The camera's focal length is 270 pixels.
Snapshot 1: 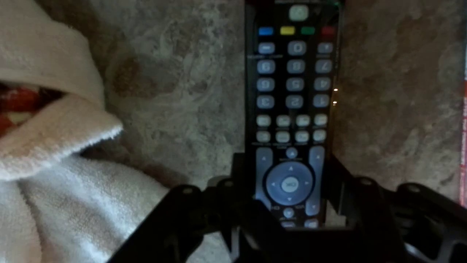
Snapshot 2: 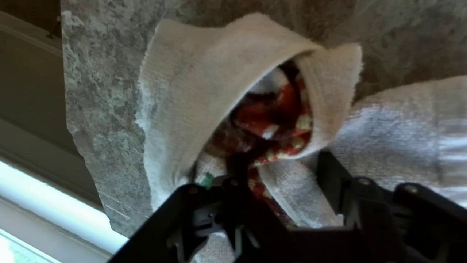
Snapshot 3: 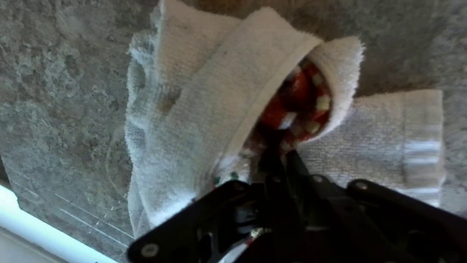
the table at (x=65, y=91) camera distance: 216 mm
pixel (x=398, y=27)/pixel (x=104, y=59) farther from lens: pixel (x=104, y=59)
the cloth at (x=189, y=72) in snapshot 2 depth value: 131 mm
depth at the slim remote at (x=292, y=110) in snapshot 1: 129 mm
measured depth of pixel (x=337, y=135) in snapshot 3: 147 mm
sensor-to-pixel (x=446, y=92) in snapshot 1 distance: 150 mm
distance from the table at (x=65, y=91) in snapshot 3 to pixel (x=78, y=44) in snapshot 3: 43 mm
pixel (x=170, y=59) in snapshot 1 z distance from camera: 157 mm
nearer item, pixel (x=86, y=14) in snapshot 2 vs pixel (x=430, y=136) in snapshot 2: pixel (x=430, y=136) in snapshot 2
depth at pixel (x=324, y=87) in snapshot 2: 115 mm
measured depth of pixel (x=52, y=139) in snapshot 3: 240 mm
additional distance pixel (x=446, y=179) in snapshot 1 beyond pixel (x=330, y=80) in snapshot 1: 38 mm
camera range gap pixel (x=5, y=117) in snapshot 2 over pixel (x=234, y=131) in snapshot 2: 377 mm
